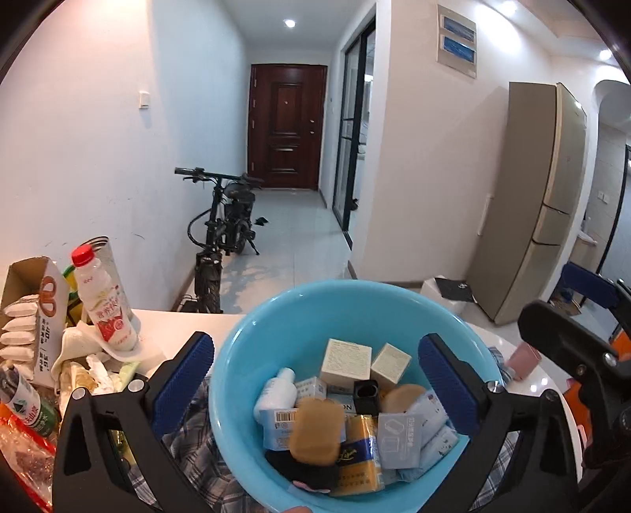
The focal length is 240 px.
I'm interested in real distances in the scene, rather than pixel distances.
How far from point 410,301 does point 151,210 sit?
4.315 ft

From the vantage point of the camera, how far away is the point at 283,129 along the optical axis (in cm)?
338.9

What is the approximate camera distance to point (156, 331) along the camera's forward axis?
0.366m

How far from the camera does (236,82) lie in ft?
7.443

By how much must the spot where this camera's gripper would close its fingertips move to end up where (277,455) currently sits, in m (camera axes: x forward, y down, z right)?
(0.034, 0.137, -0.033)

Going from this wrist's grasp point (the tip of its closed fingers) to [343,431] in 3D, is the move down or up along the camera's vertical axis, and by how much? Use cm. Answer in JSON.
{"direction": "down", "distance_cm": 11.7}

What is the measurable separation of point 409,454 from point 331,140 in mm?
3455

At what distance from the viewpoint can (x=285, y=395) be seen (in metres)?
0.232

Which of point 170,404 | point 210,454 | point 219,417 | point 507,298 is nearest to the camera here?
point 170,404

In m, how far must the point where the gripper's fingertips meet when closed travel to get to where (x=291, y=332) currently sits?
0.175

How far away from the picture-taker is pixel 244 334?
23.8 cm

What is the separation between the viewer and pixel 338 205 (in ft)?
9.460

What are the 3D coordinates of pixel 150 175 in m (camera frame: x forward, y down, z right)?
(1.004, -0.470, -0.868)

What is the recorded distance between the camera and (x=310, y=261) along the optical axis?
209.7 cm

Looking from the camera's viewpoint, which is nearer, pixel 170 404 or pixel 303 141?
pixel 170 404

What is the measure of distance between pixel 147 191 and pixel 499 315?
237.5 cm

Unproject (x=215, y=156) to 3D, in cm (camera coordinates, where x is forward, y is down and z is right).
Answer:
(207.5, -105.0, -97.1)

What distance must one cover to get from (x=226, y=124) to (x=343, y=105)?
4.575 ft

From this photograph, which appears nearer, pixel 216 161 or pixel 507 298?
pixel 507 298

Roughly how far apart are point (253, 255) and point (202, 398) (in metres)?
1.913

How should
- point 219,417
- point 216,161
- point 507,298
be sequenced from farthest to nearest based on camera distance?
point 216,161 → point 507,298 → point 219,417

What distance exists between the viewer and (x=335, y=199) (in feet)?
10.192

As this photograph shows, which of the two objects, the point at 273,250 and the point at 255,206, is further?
the point at 255,206

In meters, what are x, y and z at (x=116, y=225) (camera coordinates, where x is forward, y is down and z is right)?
(0.775, -0.166, -0.852)

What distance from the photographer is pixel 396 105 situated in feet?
3.614

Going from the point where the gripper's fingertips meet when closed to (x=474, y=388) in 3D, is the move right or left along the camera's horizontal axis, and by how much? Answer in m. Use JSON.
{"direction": "right", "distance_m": 0.056}

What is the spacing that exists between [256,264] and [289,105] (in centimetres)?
275.8
